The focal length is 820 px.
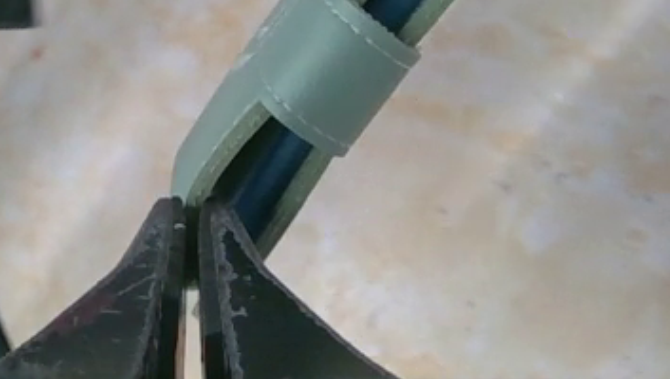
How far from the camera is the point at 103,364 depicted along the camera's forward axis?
3.05 inches

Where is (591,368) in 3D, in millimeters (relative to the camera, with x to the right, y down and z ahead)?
(79, 55, 279)

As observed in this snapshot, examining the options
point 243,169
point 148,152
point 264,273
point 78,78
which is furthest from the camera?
point 78,78

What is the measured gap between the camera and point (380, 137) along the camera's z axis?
1.108ft

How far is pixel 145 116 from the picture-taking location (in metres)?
0.422

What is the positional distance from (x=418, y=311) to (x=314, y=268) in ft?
0.165

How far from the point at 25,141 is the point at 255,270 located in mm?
413

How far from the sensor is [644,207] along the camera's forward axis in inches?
10.94

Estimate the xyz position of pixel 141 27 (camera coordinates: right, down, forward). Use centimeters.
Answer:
(-10.7, -8.9, 43.7)

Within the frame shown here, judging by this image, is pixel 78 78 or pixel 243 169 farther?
pixel 78 78

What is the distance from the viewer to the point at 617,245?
11.05 inches

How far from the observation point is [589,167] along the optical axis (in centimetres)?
29.0

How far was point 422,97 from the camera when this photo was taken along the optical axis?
1.085 feet

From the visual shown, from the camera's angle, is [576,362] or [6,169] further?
[6,169]

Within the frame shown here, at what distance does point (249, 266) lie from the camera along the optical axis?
4.34 inches

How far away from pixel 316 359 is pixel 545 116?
235 mm

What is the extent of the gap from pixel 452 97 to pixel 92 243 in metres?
0.212

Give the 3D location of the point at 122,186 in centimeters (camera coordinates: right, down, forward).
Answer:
(-11.2, -0.1, 42.2)

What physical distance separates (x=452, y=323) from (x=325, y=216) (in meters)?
0.070

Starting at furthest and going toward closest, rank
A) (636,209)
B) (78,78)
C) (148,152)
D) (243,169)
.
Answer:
1. (78,78)
2. (148,152)
3. (636,209)
4. (243,169)

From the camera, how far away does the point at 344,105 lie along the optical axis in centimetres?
13.1

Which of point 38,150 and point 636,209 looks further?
point 38,150

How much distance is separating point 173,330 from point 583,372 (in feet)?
0.713
